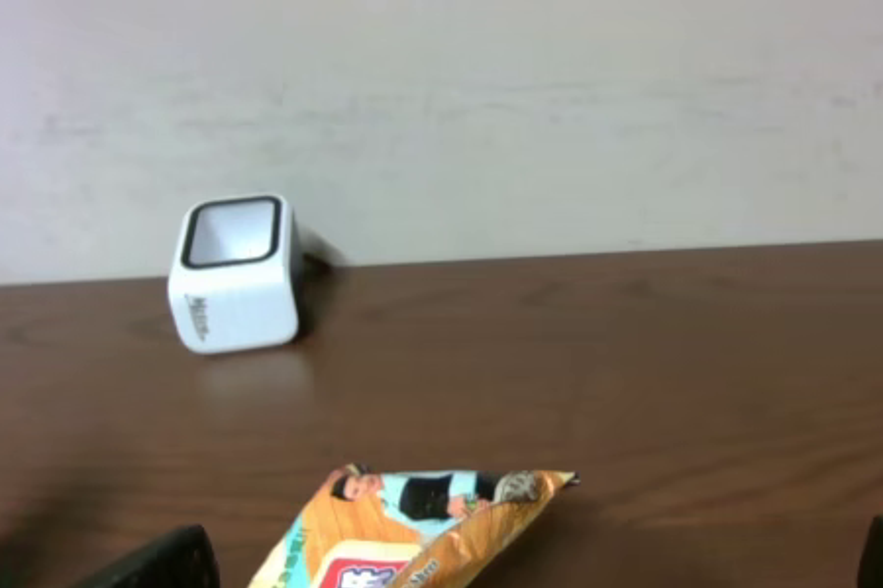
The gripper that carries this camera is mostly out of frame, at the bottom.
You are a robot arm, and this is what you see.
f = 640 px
How far does the yellow packet at x=397, y=536 sit to either side of the jaws?
Left: 5.3cm.

How much does the wrist need to advance for the fingertips to be even with the yellow packet at x=397, y=536?
12.8cm.

